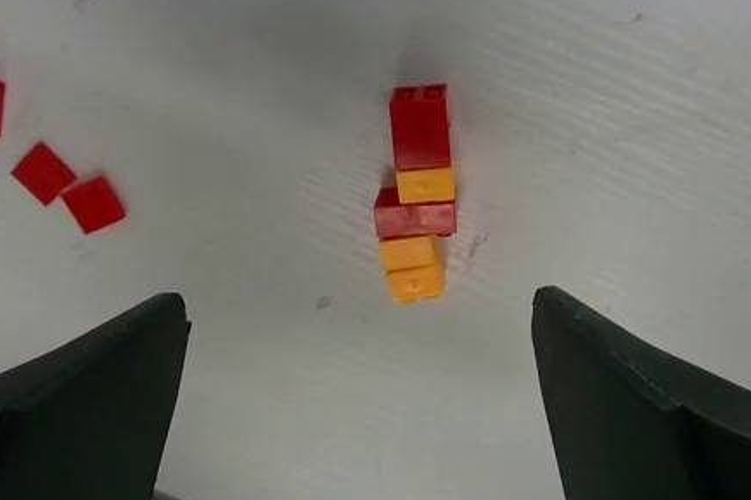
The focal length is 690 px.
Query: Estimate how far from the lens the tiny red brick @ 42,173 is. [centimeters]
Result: Roughly 22.4 centimeters from the viewpoint.
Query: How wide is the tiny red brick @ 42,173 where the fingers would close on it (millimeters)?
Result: Just about 16 millimeters.
